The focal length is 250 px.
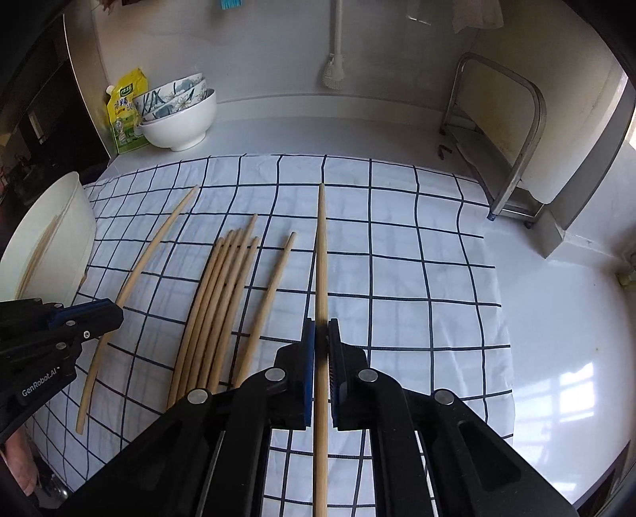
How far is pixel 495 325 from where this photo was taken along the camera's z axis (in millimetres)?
163

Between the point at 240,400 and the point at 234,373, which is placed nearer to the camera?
the point at 240,400

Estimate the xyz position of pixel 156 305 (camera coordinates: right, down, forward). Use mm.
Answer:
(-143, 30, 179)

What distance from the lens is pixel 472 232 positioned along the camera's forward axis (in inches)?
8.48

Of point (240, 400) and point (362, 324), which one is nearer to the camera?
point (240, 400)

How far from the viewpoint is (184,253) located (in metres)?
0.21

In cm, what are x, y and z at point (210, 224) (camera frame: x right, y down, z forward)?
(-10.8, -4.6, 22.4)

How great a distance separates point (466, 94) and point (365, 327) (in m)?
0.36

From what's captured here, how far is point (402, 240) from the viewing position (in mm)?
211

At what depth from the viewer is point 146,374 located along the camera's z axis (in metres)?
0.15

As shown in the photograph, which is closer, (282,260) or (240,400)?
(240,400)

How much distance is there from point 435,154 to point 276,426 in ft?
1.21

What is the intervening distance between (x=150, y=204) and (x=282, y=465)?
30.7cm

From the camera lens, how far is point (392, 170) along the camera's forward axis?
0.22 metres

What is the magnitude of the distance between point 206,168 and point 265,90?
0.20m

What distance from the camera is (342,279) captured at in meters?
0.19

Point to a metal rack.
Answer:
(512, 131)

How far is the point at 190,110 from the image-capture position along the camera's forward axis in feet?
0.82
